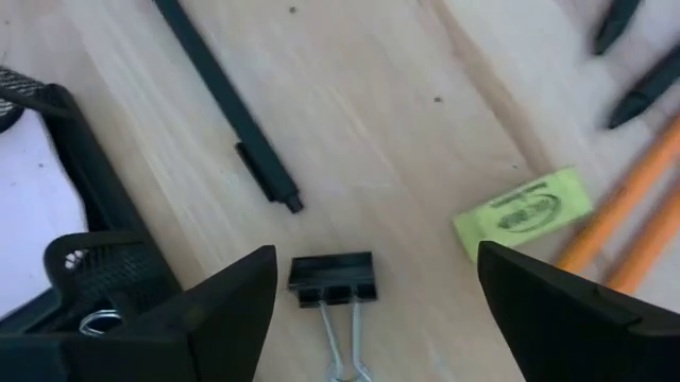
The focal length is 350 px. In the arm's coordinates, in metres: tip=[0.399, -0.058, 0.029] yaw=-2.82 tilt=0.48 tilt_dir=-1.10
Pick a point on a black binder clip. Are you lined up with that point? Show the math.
Black binder clip: at (332, 280)
Where the gripper would land: (374, 250)
Offset right in the picture ~ -0.016 m
Offset up in the picture ~ -0.010 m
Picture right, in the arm's axes = (cos(yaw), sin(yaw)) = (cos(-2.82), sin(-2.82)) = (-0.949, -0.316)
Picture up, in the arm's axes = (-sin(yaw), cos(yaw)) = (0.316, -0.949)
Move = offset right * picture right + offset up * picture up = -0.016 * (-0.949, -0.316) + (-0.010) * (0.316, -0.949) = (0.012, 0.015) m
Target = tip + move = (0.399, -0.058) + (0.012, 0.015) = (0.411, -0.043) m
Length of the move = sqrt(0.012**2 + 0.015**2) = 0.019 m
Lined up (within 0.02 m)? 0.019 < 0.02, so yes
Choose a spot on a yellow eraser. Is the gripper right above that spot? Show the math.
Yellow eraser: at (546, 203)
Where the gripper would land: (374, 250)
Offset right in the picture ~ 0.065 m
Offset up in the picture ~ 0.017 m
Picture right, in the arm's axes = (cos(yaw), sin(yaw)) = (cos(-2.82), sin(-2.82)) = (-0.949, -0.316)
Picture up, in the arm's axes = (-sin(yaw), cos(yaw)) = (0.316, -0.949)
Move = offset right * picture right + offset up * picture up = 0.065 * (-0.949, -0.316) + 0.017 * (0.316, -0.949) = (-0.056, -0.037) m
Target = tip + move = (0.399, -0.058) + (-0.056, -0.037) = (0.343, -0.095) m
Length of the move = sqrt((-0.056)**2 + (-0.037)**2) = 0.067 m
Lined up (within 0.02 m)? 0.067 >= 0.02, so no
